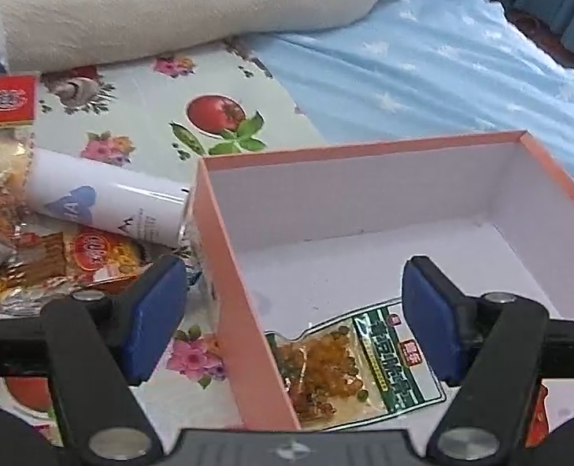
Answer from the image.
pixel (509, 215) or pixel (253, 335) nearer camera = pixel (253, 335)
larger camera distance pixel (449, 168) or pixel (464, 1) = pixel (464, 1)
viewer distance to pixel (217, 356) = 0.46 meters
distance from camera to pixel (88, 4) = 0.63 meters
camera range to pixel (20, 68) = 0.61 meters
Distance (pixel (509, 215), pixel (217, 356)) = 0.34 meters
